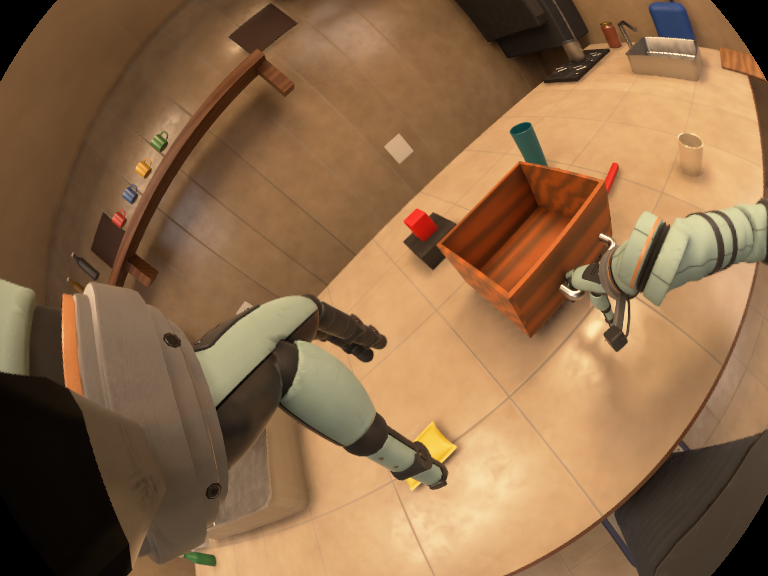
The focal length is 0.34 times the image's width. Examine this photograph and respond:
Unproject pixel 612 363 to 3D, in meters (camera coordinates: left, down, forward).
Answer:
(-0.379, 0.125, 0.306)

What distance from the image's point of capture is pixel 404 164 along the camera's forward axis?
1.630 metres

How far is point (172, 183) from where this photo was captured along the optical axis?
117.5 centimetres

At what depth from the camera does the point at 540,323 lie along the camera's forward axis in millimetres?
407

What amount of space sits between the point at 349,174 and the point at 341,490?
161.3 centimetres

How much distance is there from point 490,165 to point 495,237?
0.480m

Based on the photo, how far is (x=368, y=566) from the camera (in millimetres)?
331

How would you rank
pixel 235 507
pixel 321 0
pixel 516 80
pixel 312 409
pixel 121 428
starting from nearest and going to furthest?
pixel 121 428 < pixel 312 409 < pixel 235 507 < pixel 321 0 < pixel 516 80

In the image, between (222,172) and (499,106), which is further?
(499,106)

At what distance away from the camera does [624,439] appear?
0.744 feet

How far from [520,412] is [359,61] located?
1854mm

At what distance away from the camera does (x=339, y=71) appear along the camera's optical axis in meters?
1.200

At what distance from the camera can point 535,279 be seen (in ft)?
1.127

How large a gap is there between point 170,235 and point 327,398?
1908 mm

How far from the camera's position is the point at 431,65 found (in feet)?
4.311

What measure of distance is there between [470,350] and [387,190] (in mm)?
1410

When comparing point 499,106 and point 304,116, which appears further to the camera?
point 499,106

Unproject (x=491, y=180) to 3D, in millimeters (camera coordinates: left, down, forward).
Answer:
(-370, -370, 802)

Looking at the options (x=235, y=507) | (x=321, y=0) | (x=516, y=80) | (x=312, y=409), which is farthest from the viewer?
(x=516, y=80)

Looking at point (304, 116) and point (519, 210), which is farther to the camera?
point (304, 116)

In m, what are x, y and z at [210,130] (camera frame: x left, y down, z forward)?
(1.032, -0.937, 1.125)

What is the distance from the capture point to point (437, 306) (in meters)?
0.664

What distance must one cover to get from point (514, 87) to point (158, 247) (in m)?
2.949
